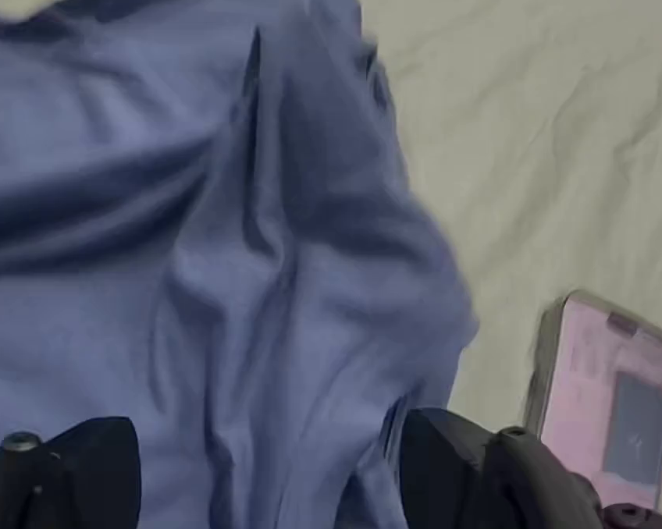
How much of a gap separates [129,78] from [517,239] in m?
0.211

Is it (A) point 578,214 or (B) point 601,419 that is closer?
(B) point 601,419

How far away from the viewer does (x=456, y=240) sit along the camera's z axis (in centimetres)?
20.8

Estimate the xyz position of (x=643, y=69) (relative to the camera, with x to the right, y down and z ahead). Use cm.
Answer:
(34.5, -19.7, 37.5)

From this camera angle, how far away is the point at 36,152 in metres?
0.163

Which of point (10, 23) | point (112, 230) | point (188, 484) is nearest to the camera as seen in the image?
point (188, 484)

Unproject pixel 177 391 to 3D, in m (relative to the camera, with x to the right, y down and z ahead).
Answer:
(-0.053, 0.046, 0.148)

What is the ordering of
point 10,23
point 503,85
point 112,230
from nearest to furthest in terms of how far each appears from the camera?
point 112,230
point 10,23
point 503,85

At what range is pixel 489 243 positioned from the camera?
0.212m

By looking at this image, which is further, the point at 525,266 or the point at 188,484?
the point at 525,266

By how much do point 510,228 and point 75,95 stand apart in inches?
9.01

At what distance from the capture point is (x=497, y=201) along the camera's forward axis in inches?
8.85

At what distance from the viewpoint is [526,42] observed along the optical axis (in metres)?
0.320

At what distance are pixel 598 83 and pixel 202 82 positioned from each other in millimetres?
330

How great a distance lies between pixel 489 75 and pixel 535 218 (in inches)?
4.67

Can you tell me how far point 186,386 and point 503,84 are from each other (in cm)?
27.2

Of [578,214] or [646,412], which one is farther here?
[578,214]

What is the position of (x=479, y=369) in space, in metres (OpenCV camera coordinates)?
(0.064, 0.045, 0.182)

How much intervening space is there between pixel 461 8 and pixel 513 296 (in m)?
0.257

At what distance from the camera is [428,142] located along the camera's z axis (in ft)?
0.762

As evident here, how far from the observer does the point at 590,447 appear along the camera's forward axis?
16.9 cm

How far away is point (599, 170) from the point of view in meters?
0.261

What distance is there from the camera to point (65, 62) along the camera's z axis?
0.620 feet
